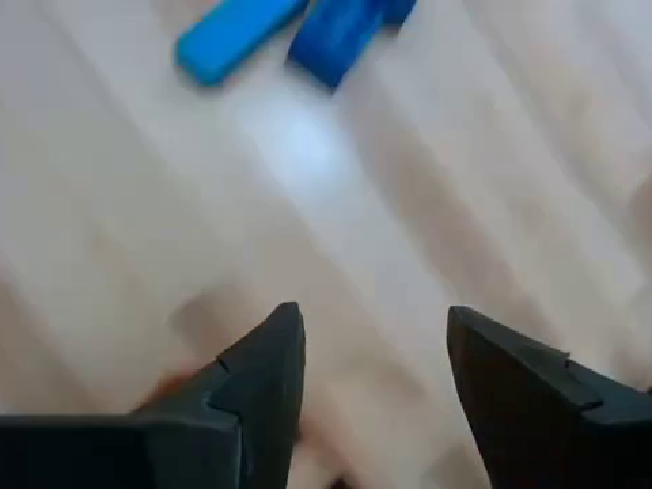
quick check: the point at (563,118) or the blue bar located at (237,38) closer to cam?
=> the blue bar located at (237,38)
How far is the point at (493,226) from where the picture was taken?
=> 25.9cm
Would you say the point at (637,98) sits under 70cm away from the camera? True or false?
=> true
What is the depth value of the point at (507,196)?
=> 26.1cm
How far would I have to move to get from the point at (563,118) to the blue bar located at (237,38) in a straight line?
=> 19.7cm
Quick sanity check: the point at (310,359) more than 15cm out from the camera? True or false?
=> true
